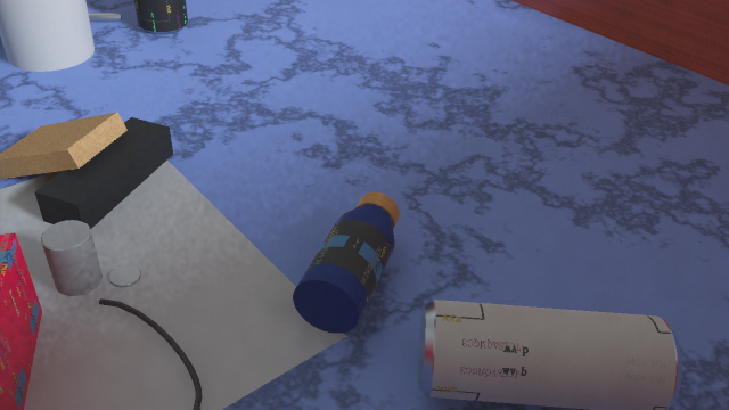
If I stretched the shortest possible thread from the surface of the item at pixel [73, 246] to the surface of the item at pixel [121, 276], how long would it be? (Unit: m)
0.004
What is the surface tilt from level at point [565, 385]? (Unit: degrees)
73
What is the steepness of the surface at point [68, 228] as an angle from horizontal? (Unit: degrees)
0
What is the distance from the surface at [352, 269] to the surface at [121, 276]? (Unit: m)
0.157
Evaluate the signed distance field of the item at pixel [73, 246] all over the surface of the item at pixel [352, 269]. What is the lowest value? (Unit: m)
0.130
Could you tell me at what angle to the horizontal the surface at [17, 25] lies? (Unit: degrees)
89
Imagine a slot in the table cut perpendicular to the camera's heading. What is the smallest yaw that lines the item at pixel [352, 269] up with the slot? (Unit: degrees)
71
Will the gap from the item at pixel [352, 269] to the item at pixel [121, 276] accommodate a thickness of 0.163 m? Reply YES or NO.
NO
